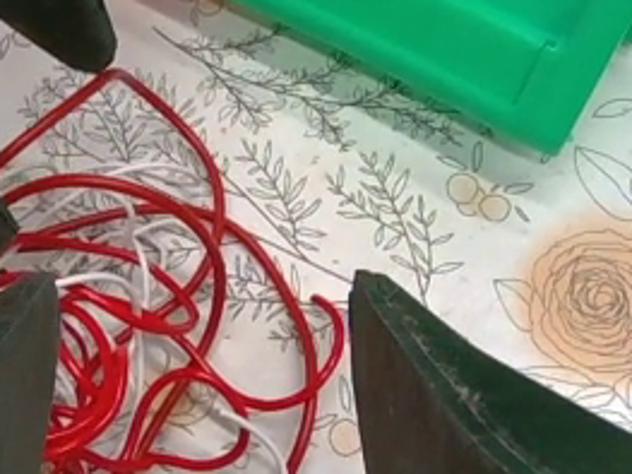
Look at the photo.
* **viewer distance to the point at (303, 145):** 11.1 in
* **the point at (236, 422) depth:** 10.0 in
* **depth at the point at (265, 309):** 10.5 in
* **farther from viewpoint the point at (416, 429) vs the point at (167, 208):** the point at (167, 208)
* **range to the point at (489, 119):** 9.8 in
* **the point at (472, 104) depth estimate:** 9.8 in
